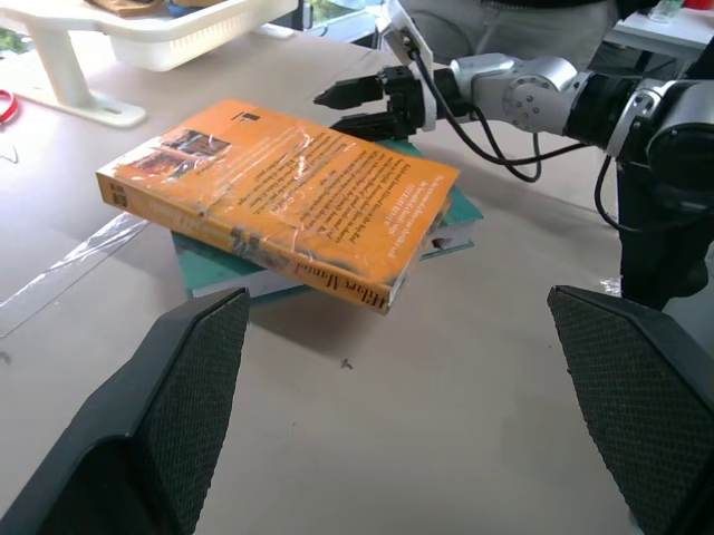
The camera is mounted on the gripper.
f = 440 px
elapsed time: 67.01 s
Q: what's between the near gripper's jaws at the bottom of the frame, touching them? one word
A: Nothing
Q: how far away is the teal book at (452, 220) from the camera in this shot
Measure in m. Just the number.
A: 0.353
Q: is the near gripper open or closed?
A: Open, jaws wide apart
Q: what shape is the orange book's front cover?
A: The orange book's cover is rectangular.
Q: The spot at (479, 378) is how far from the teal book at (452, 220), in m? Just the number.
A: 0.131
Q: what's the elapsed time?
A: 67.01 s
